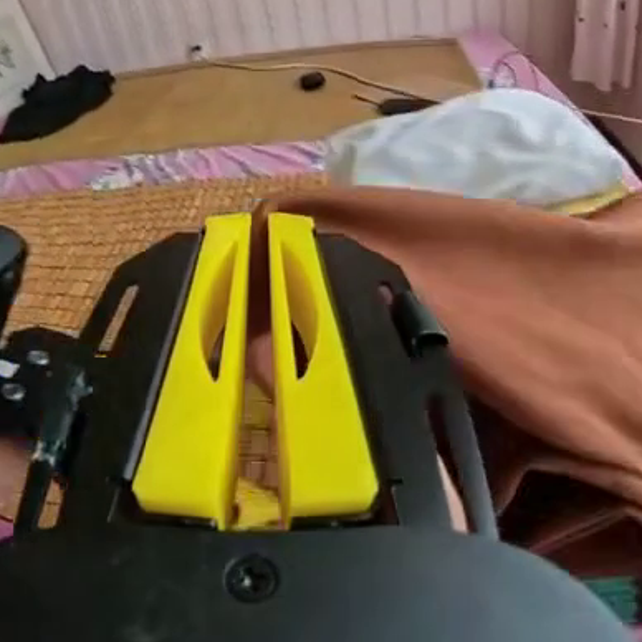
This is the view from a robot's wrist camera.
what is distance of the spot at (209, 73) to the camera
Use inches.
62.5 inches
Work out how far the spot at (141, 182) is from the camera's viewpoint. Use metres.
1.069 metres
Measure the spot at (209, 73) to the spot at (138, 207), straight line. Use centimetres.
91.2 centimetres
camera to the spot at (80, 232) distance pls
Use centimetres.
95.5 centimetres
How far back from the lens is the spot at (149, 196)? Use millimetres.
1021 millimetres
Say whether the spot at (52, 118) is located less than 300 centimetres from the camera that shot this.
yes
